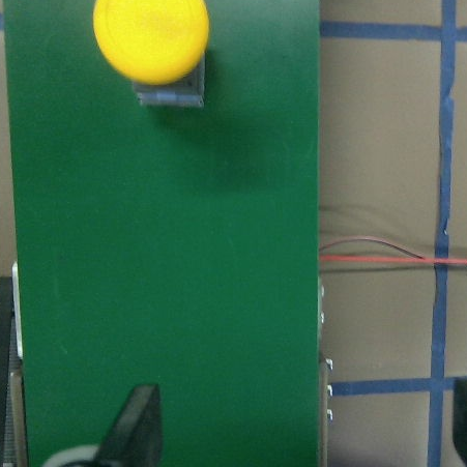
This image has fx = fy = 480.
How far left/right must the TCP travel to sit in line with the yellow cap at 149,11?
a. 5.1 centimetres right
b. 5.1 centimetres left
b
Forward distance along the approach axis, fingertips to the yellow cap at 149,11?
1.1 centimetres
